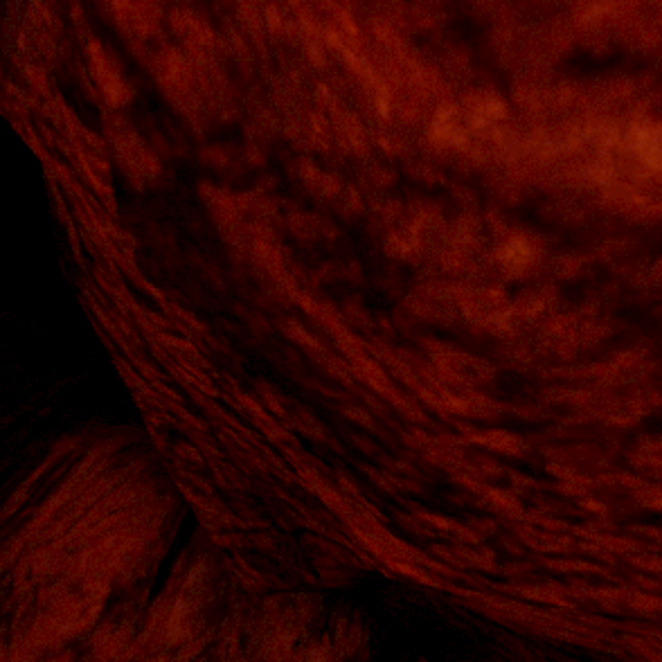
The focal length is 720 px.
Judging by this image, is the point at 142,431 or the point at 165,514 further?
the point at 142,431

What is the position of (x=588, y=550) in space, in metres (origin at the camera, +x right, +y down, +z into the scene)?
(0.56, 0.48, 1.46)

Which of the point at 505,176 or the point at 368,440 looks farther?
the point at 368,440

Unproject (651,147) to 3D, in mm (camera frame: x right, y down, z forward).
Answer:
(416, -235, 889)

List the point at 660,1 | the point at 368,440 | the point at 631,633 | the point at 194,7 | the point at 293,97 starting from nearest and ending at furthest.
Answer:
the point at 660,1 → the point at 293,97 → the point at 194,7 → the point at 368,440 → the point at 631,633

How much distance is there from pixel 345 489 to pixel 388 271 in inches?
31.9

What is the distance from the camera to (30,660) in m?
5.61

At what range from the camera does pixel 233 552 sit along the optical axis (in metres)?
4.95

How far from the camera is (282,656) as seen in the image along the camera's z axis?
234 inches

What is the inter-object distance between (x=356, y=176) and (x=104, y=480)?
18.1ft

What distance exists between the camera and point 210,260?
162cm

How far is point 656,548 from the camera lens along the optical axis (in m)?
1.36

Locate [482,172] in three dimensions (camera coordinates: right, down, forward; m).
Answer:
(0.22, -0.23, 1.03)

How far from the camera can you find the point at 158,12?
146 cm

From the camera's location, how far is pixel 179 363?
153 inches

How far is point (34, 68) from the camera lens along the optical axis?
3084 mm

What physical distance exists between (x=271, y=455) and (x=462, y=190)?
2986mm

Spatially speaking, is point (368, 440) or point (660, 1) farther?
point (368, 440)

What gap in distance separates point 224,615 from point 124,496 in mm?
1243

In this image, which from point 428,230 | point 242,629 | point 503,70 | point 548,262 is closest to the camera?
point 503,70

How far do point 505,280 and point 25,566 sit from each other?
19.0ft

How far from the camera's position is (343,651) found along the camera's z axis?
6.11 m

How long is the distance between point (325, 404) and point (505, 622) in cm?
207
